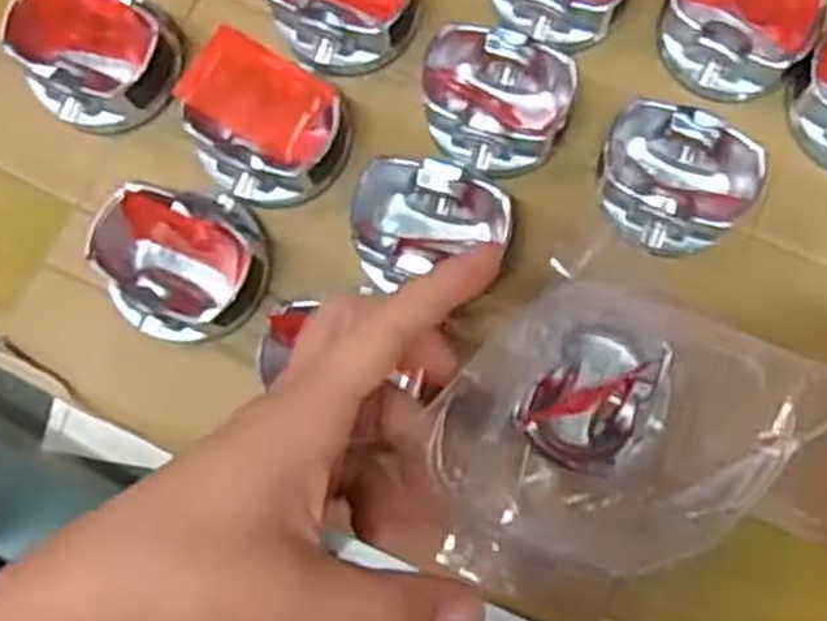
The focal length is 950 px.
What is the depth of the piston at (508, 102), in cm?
45.2
